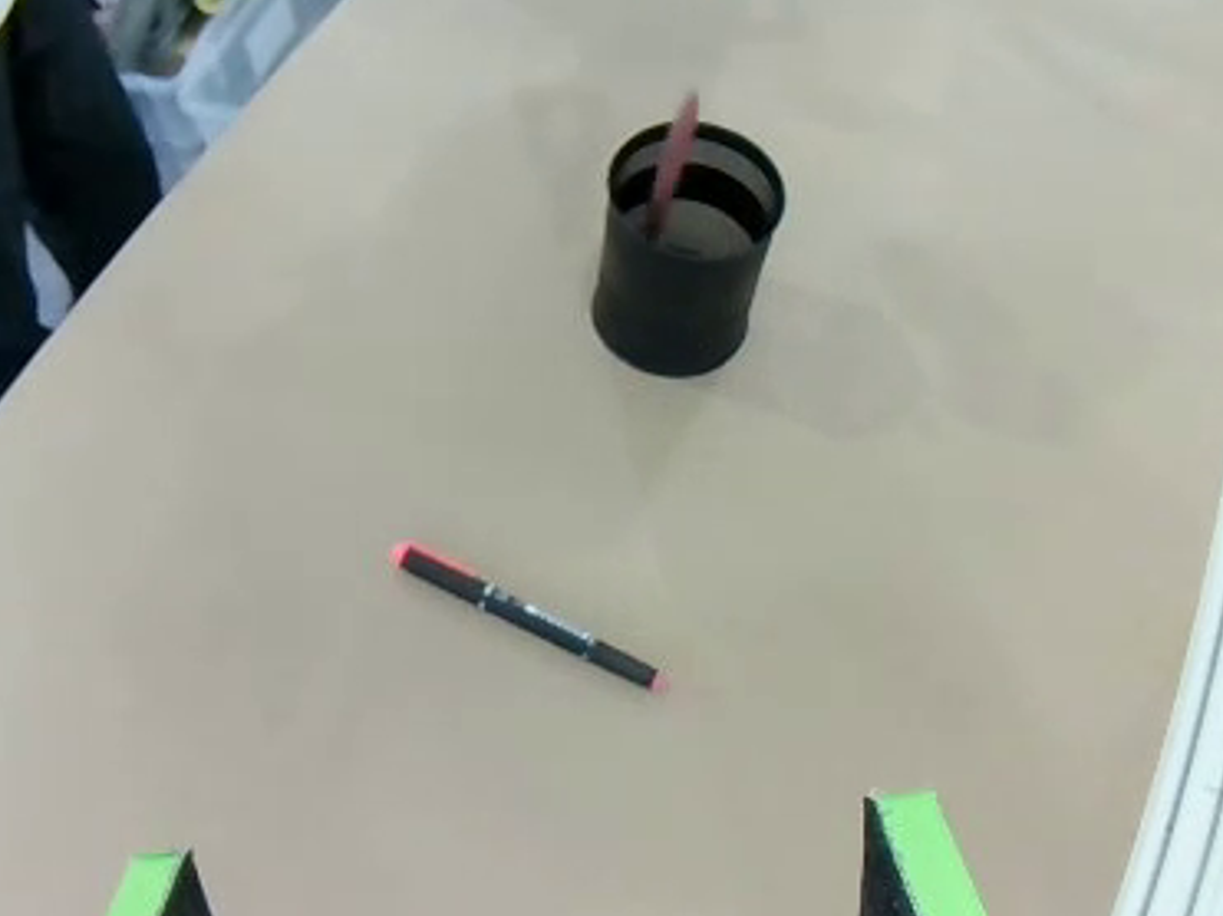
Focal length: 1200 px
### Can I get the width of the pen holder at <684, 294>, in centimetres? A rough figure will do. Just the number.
7

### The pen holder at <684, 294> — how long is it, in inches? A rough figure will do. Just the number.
5

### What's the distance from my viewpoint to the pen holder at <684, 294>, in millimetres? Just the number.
544

